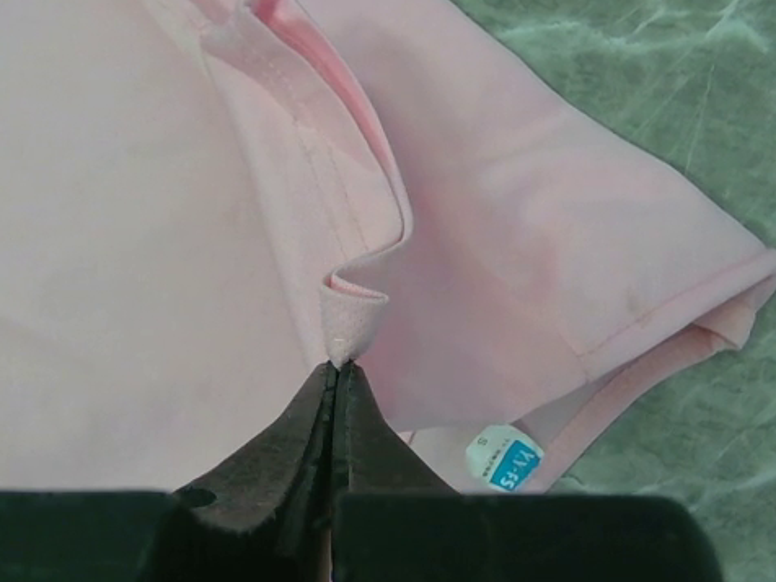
The blue label seen at (504, 458) is approximately 25 mm in width.
Between the blue label seen at (504, 458) and the pink collar seen at (346, 321), the nearer to the camera turns out to be the pink collar.
